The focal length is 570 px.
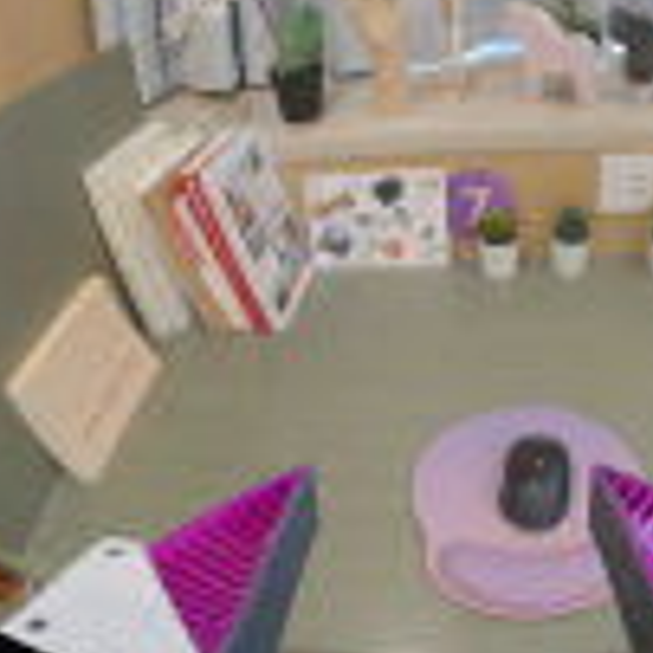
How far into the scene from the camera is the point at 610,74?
2.750 feet

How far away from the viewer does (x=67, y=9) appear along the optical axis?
0.990m

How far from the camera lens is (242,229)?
2.406ft

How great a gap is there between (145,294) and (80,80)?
0.312 metres

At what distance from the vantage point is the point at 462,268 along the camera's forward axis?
2.739 ft

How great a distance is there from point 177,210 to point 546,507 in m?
0.550

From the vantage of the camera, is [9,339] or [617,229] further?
[617,229]

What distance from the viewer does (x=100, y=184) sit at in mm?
695

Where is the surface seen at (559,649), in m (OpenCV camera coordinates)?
(0.174, 0.278, 0.386)

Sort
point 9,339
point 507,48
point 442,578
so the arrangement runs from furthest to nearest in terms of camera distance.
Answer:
1. point 507,48
2. point 9,339
3. point 442,578

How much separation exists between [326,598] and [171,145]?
0.638 metres

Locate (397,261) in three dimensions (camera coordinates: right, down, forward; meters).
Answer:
(0.108, -0.099, 0.863)

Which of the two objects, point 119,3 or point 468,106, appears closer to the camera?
point 468,106

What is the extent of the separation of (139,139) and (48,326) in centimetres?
31.1

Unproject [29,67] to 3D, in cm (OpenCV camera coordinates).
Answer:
(-62.4, -47.6, 92.5)

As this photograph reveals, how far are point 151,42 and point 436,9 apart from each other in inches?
24.01

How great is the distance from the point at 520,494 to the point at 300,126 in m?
0.622

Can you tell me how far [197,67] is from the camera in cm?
102.6

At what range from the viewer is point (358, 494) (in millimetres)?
563

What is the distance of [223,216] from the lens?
0.699 meters

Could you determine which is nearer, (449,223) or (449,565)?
(449,565)

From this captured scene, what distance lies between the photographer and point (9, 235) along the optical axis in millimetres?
568

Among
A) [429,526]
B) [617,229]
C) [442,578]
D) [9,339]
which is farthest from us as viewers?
[617,229]
